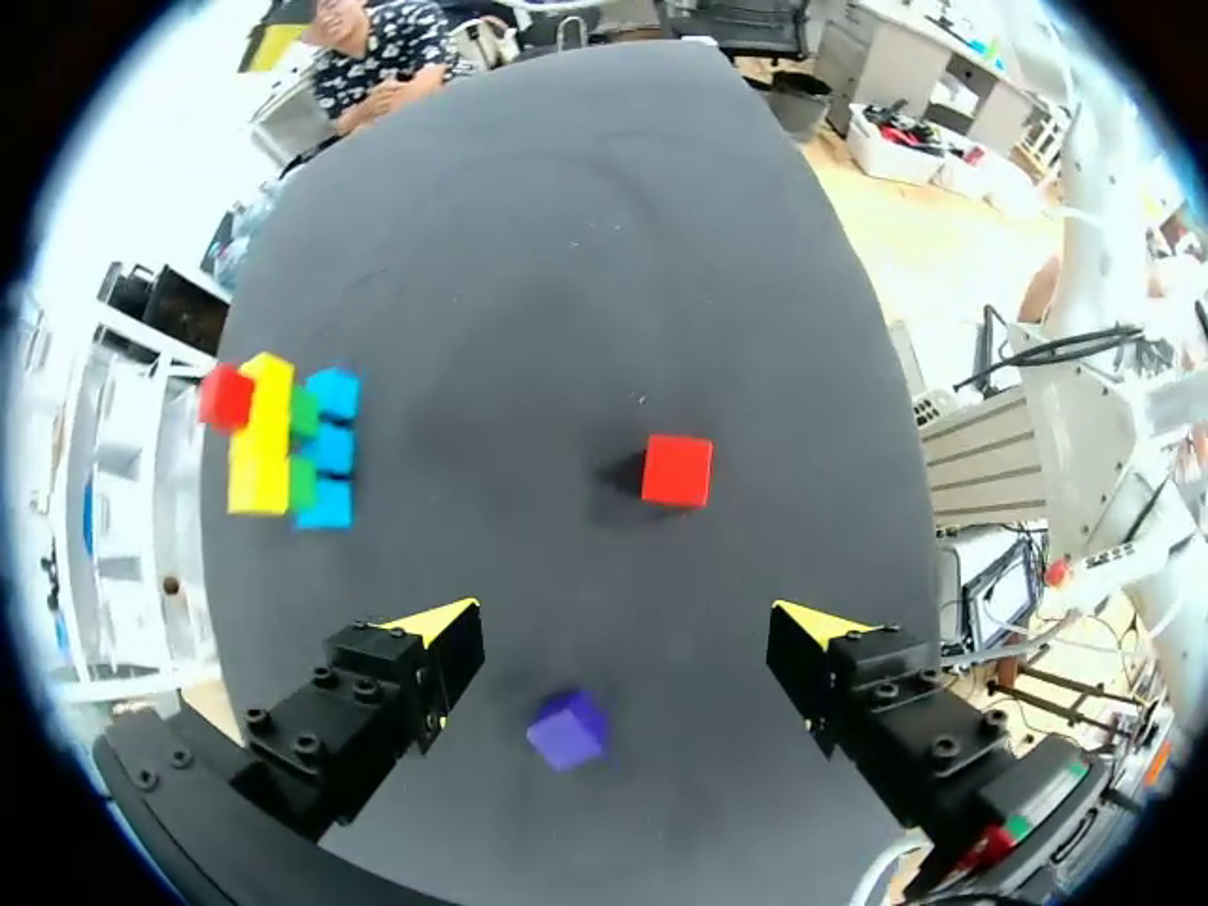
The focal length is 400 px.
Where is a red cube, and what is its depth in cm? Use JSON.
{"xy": [676, 463], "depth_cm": 18.3}
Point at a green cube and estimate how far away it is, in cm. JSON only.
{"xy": [304, 404], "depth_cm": 19.9}
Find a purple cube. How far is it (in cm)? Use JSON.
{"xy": [569, 731], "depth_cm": 16.6}
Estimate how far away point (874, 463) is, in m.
0.201
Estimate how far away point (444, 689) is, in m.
0.078
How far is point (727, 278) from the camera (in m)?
0.230
